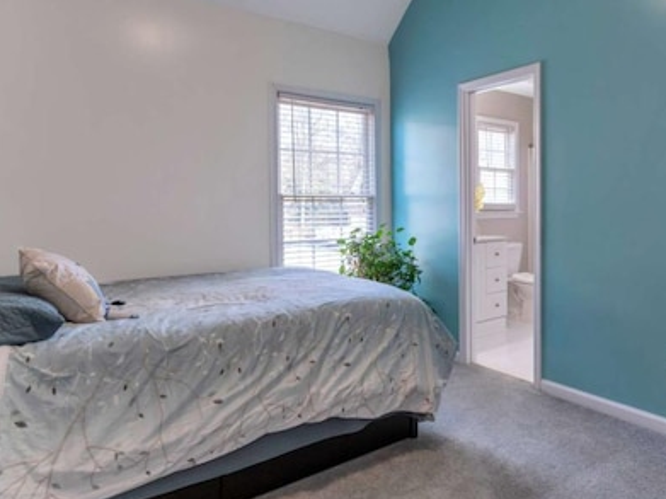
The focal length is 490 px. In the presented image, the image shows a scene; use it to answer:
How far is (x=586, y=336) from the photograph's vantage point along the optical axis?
2732 millimetres

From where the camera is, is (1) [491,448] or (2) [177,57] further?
(2) [177,57]

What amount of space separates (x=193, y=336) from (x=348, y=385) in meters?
0.70

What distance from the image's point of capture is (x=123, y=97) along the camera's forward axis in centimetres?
311

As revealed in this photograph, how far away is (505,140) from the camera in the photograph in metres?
5.17

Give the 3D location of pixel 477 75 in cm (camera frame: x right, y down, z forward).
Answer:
(101, -121, 325)

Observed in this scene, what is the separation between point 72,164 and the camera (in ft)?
9.92

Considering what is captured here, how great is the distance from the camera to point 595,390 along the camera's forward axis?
2.72m

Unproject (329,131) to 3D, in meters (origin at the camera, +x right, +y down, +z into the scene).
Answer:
(-0.01, -0.95, 3.93)

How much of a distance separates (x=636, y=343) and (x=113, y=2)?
357 cm

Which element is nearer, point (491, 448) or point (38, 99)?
point (491, 448)

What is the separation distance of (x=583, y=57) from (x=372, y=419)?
2.25 m

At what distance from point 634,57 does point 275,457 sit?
2.59 metres

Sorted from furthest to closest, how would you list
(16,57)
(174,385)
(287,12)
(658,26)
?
(287,12) > (16,57) > (658,26) > (174,385)

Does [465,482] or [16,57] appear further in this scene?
[16,57]

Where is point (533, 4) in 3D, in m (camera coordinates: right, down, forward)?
(1.24, -1.52, 2.82)

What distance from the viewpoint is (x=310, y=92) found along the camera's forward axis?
375cm

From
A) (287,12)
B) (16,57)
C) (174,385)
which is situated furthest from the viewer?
(287,12)

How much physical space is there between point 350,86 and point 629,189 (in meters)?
2.29

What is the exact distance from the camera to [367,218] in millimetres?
4157

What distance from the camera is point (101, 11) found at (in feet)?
9.87

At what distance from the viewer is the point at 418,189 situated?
153 inches

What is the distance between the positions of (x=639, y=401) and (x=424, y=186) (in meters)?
2.06
